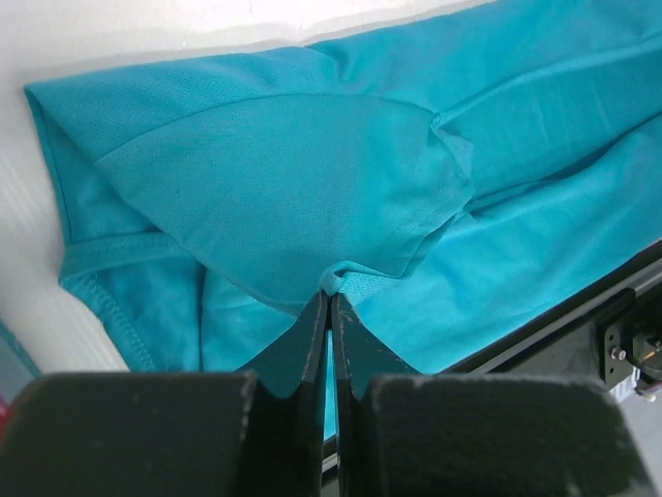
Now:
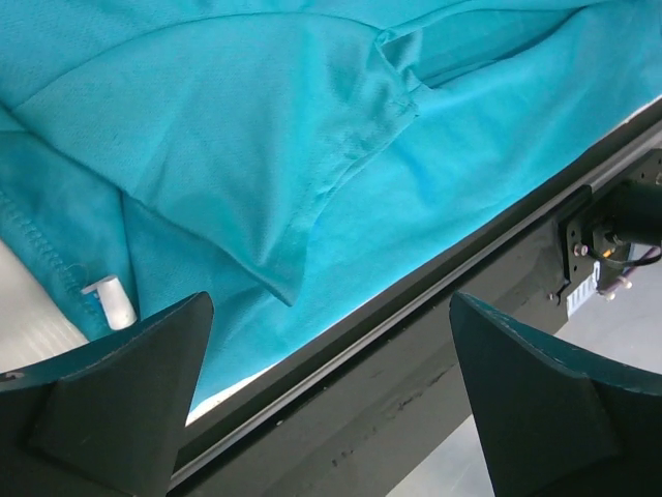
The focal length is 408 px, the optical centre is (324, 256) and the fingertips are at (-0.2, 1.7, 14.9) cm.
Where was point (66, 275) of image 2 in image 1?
[151, 367]
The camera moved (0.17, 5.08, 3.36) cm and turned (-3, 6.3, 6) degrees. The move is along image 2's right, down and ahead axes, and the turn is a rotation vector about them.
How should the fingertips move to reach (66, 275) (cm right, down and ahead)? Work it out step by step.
In image 1: (151, 367)
Lens distortion: small
Corrected for the turn = (151, 367) rotated by (3, -6.3, -6) degrees = (111, 370)
Parallax in y = 370 − 275 = 95 px
Pixels from centre = 370 − 256 = 114 px
Depth = (focal length × move down − pixels from centre × move ahead) ÷ parallax = (408 × 5.08 − 114 × 3.36) ÷ 95 = (2072.64 − 383.04) ÷ 95 = 1689.6 ÷ 95 = 17.8 cm
Right of the camera = (x − centre x) × depth ÷ focal length = (66 − 324) × 17.8 ÷ 408 = -11.3 cm
Down from the camera = (y − centre y) × depth ÷ focal length = (275 − 256) × 17.8 ÷ 408 = 0.8 cm
Offset = (right, down, depth) − fingertips = (-11.3, 0.8, 17.8) − (-0.2, 1.7, 14.9) = (-11.1, -0.9, 2.9) cm
If I closed now, would that point be between the fingertips? no
